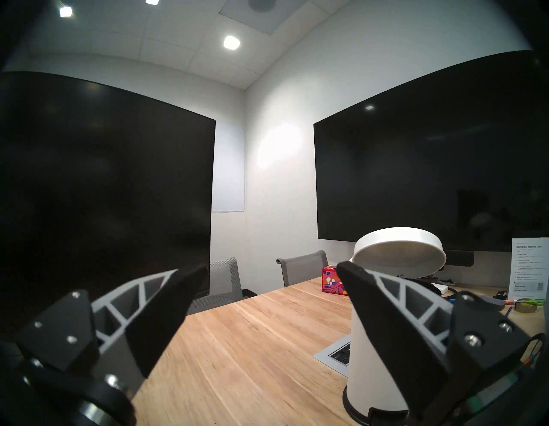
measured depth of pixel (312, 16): 170.9 cm.
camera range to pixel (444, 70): 89.5 cm.
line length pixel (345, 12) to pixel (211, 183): 219.6 cm.
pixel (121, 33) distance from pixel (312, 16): 199.2 cm.
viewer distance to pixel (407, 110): 109.5 cm.
